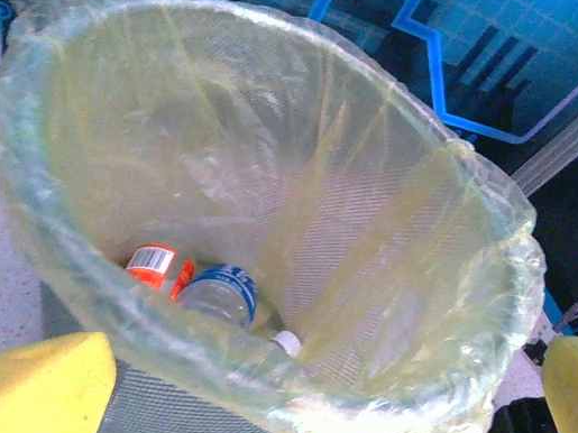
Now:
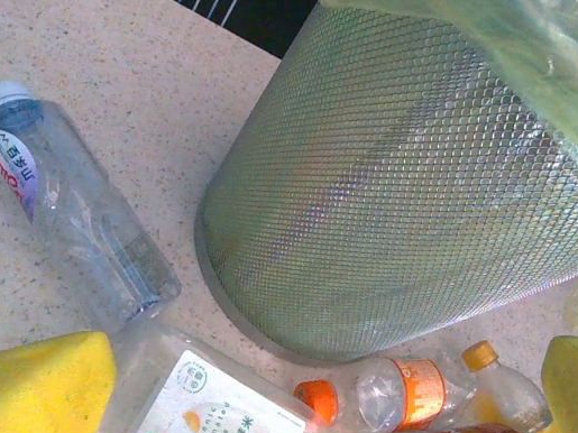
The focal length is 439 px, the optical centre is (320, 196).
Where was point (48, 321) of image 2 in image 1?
out of view
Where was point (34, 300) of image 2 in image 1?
out of view
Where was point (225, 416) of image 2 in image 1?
out of view
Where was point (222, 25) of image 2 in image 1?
hidden
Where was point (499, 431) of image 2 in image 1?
out of view
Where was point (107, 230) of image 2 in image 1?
out of view
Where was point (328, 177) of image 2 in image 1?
hidden
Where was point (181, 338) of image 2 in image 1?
out of view
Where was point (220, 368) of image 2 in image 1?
out of view
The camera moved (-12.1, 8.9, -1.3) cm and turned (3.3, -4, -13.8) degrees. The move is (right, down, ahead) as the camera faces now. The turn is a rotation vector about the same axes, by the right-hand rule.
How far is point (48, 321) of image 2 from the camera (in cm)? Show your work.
In image 1: out of view, so can't triangulate
Estimated depth ~ 26.0 cm
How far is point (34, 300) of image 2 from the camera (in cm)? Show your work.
In image 1: out of view, so can't triangulate
Estimated depth ~ 26.2 cm
